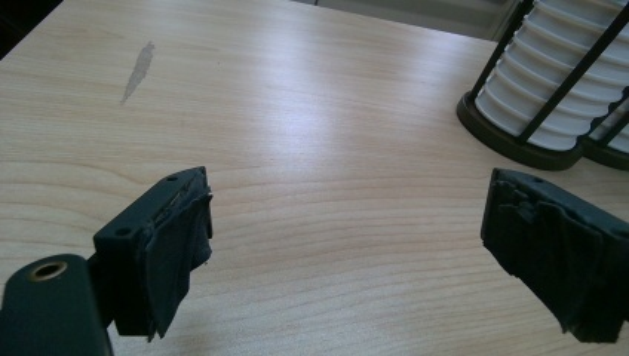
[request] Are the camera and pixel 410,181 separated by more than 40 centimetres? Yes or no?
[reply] no
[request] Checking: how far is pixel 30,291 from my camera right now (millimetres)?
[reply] roughly 55 millimetres
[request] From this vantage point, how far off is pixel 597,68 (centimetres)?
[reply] roughly 20.8 centimetres
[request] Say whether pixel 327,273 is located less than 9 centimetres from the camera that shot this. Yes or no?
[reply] no
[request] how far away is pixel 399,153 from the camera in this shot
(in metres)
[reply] roughly 0.224 metres
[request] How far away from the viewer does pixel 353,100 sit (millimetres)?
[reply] roughly 267 millimetres
